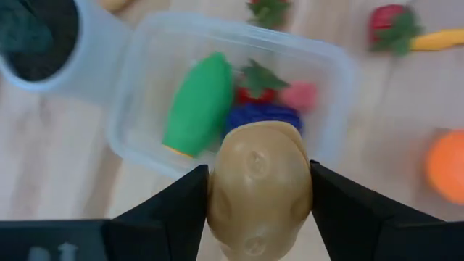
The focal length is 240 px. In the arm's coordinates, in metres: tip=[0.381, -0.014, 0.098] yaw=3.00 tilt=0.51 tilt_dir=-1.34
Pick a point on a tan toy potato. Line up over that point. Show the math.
Tan toy potato: pixel (260, 190)
Spot straight below the gripper: (256, 174)
Error right in the image ~ 0.005 m
Error up in the image ~ -0.004 m
Image right, in the arm's axes = (cos(yaw), sin(yaw)) = (cos(3.00), sin(3.00)) = (-0.990, 0.141)
Image up, in the arm's axes = (-sin(yaw), cos(yaw)) = (-0.141, -0.990)
Move = error right * image right + error up * image up = 0.005 * (-0.990, 0.141) + (-0.004) * (-0.141, -0.990) = (-0.004, 0.005) m
New position = tip + move = (0.381, -0.014) + (-0.004, 0.005) = (0.377, -0.009) m
Distance to move = sqrt((-0.004)**2 + 0.005**2) = 0.006 m
Already lined up (within 0.02 m)? 0.006 < 0.02, so yes
